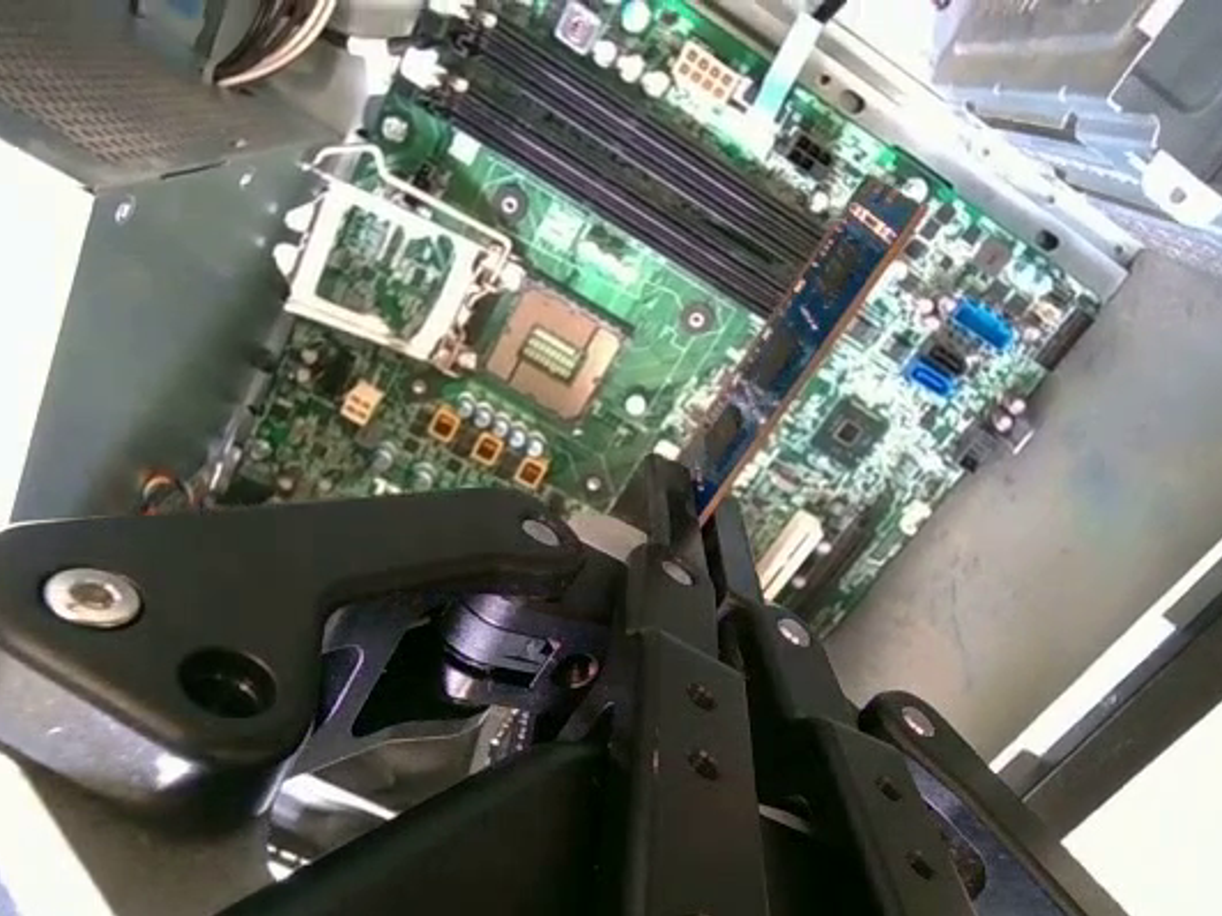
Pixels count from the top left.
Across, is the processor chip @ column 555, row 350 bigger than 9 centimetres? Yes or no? No
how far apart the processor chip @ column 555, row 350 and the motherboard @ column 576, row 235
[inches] I'd say 1.6 inches.
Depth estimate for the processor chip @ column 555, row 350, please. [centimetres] It's roughly 33.1 centimetres from the lens.
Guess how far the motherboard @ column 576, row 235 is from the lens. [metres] It's about 0.313 metres away.
